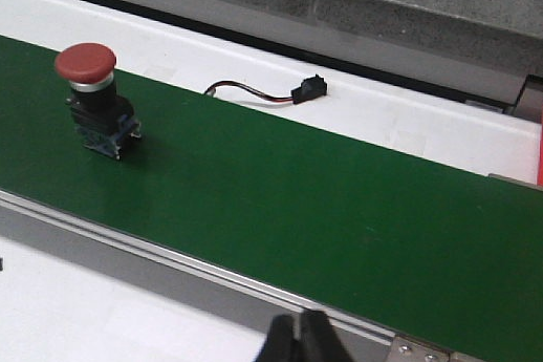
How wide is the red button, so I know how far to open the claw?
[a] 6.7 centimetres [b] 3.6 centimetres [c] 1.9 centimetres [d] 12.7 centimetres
b
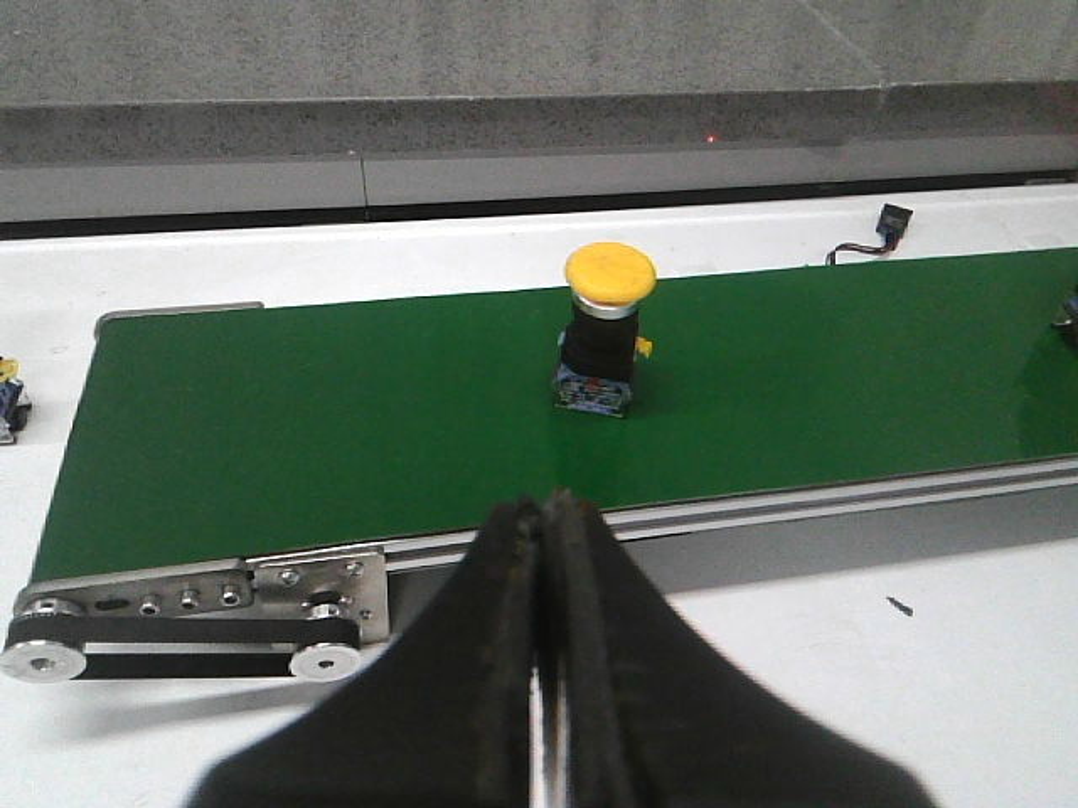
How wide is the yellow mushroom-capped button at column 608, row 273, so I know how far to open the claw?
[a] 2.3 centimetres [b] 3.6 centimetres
b
